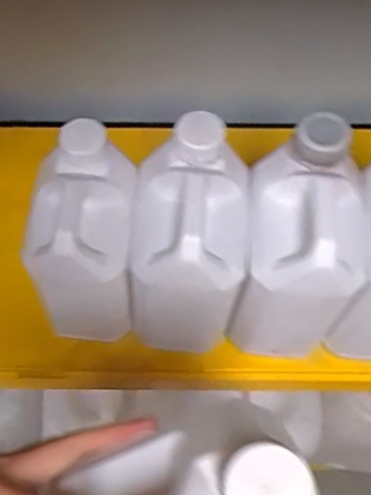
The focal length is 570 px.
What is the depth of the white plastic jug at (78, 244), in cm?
62.4
